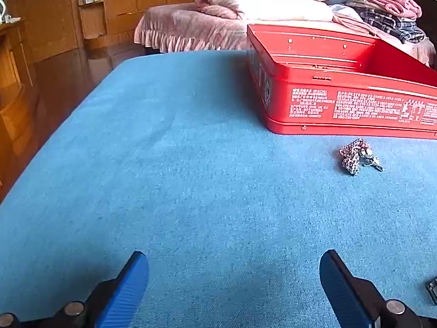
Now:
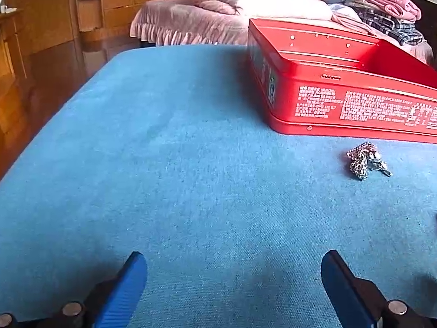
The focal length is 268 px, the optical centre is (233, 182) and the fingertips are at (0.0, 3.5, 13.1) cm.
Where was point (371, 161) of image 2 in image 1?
[363, 157]
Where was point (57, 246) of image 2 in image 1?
[66, 243]
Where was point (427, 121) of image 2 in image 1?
[420, 117]
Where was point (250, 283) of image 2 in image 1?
[244, 271]
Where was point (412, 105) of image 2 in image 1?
[404, 102]
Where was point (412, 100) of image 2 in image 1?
[404, 97]
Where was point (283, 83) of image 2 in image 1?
[276, 86]
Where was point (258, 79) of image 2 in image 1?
[256, 83]
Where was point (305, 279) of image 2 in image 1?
[296, 266]
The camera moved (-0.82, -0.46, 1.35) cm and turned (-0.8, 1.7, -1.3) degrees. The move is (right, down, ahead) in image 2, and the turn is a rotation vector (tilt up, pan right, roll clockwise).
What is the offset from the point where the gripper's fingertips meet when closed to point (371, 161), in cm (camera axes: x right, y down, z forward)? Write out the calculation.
In image 1: (363, 157)
Lens distortion: too large to triangulate
Estimated depth ≈ 20.5 cm
Right of the camera ≈ 11.6 cm
Down from the camera ≈ -1.8 cm
From the fingertips = (right, down, depth) - fingertips = (11.6, -1.8, 20.5) - (0.0, 3.5, 13.1) = (11.6, -5.3, 7.4) cm
Between the fingers? no
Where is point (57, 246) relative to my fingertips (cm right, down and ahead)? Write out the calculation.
In image 1: (66, 243)
Lens distortion: too large to triangulate
Estimated depth ≈ 13.7 cm
Right of the camera ≈ -11.0 cm
Down from the camera ≈ 4.0 cm
From the fingertips = (right, down, depth) - fingertips = (-11.0, 4.0, 13.7) - (0.0, 3.5, 13.1) = (-11.0, 0.5, 0.6) cm
Between the fingers? no
